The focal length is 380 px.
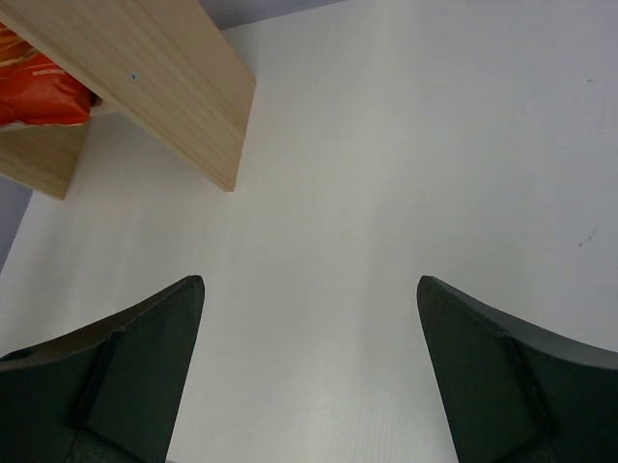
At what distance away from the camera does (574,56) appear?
1.439ft

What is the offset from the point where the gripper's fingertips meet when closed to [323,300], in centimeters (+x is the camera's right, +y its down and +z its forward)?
(1.4, 5.8, 30.5)

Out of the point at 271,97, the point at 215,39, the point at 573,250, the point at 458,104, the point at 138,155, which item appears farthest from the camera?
the point at 138,155

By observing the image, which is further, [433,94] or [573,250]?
[433,94]

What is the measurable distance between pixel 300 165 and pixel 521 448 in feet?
1.579

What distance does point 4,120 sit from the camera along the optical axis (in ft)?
1.244

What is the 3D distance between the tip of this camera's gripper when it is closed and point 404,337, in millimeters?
290

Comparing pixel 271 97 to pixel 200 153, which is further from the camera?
pixel 271 97

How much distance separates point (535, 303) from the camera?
1.218 feet

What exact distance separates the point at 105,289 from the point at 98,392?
0.590 meters

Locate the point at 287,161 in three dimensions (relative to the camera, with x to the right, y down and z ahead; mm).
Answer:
(-37, -106, 543)

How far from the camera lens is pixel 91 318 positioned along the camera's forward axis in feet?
1.920

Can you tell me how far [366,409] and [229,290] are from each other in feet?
0.753

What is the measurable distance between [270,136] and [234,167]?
0.237 ft

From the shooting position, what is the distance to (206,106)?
50.1cm

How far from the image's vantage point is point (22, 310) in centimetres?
65.2

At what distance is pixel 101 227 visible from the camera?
2.117ft

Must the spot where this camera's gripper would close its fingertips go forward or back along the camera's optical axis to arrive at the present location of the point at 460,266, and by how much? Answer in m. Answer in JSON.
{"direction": "forward", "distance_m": 0.260}

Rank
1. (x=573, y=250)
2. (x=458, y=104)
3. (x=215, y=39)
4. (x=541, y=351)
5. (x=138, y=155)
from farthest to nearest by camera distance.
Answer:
1. (x=138, y=155)
2. (x=215, y=39)
3. (x=458, y=104)
4. (x=573, y=250)
5. (x=541, y=351)

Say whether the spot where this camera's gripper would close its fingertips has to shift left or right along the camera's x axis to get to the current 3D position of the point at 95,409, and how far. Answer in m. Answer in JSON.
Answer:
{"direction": "left", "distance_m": 0.043}

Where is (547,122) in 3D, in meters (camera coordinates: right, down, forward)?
(0.266, -0.129, 0.425)

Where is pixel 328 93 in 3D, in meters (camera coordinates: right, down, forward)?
(0.024, -0.210, 0.556)

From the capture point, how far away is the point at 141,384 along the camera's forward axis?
0.096 m

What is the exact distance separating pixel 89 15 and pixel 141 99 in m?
0.084

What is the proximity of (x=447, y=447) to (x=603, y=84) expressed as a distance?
0.423 metres

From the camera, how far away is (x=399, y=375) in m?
0.396

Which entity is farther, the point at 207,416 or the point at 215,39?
the point at 215,39
